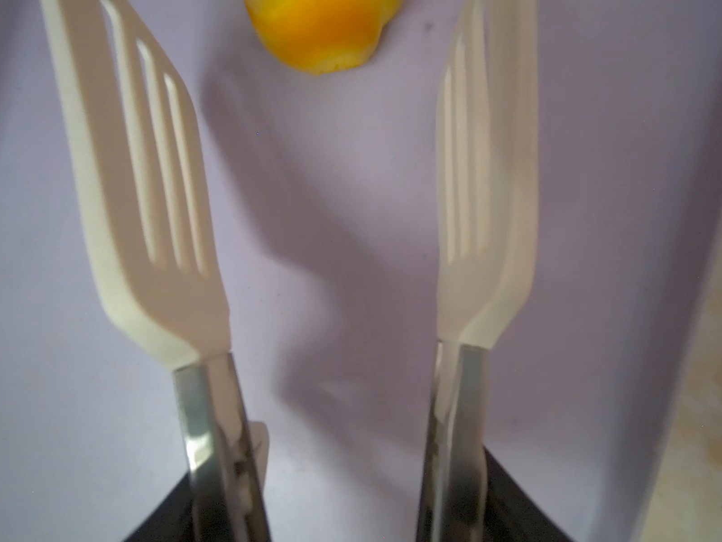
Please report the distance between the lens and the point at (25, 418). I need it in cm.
around 10.6 cm
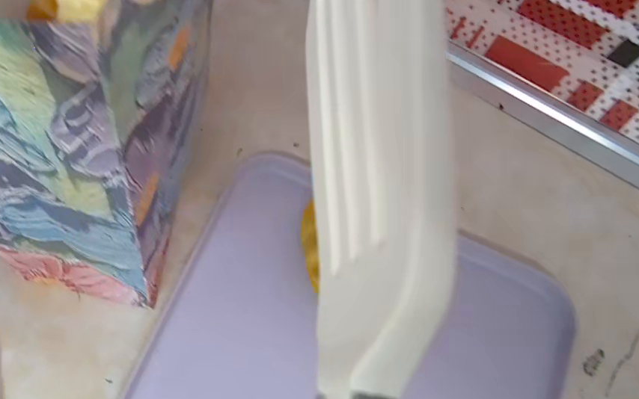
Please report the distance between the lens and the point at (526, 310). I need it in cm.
around 42.1 cm
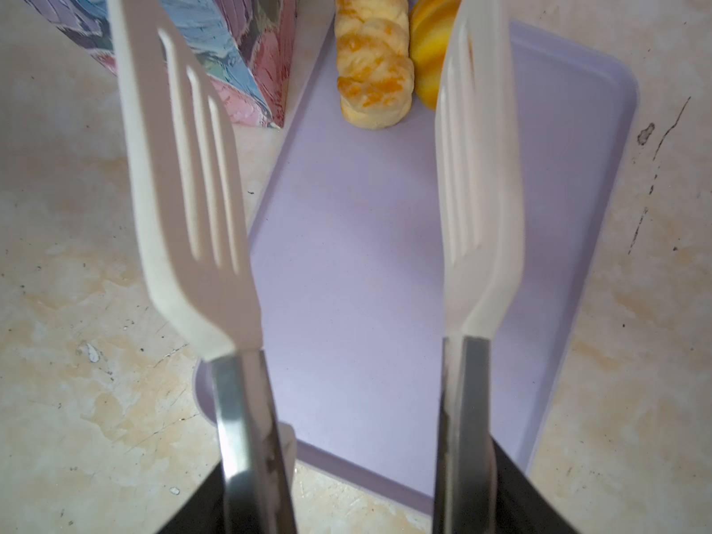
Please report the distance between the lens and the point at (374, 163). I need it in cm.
around 25.4 cm
